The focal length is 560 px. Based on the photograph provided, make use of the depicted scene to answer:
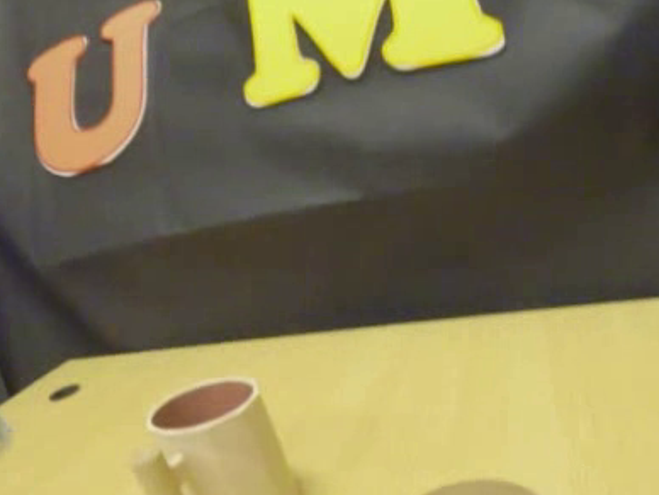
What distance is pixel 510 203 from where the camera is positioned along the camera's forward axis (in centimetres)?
63.1

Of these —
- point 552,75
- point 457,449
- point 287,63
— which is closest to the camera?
point 457,449

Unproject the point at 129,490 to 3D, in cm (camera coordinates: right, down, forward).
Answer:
(-19.0, 22.3, 41.2)

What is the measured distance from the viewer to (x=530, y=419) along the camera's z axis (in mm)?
377

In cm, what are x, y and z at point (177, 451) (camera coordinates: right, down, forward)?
(-9.7, 13.0, 29.5)

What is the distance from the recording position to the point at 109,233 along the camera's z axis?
0.876 metres

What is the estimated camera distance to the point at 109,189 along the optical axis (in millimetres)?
872

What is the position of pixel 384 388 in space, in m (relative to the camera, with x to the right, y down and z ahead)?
(0.051, 0.153, 0.505)

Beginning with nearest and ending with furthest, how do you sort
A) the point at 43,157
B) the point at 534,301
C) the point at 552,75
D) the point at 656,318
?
the point at 656,318, the point at 552,75, the point at 534,301, the point at 43,157

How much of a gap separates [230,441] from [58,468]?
327mm

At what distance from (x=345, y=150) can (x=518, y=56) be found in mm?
255

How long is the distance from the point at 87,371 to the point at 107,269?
0.192 m

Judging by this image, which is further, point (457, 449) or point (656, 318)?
point (656, 318)

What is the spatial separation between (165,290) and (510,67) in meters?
0.609

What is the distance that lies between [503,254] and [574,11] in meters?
0.360

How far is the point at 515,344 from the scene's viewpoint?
537 millimetres

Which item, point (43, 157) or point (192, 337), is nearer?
point (192, 337)

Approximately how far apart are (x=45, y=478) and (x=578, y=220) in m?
0.688

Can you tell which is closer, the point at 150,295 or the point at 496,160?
the point at 496,160

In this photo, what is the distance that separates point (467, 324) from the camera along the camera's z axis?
637 millimetres

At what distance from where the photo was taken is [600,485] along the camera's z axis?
27.0 centimetres

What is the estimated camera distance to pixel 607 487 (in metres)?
0.266

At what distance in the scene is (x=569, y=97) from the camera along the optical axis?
0.571 meters
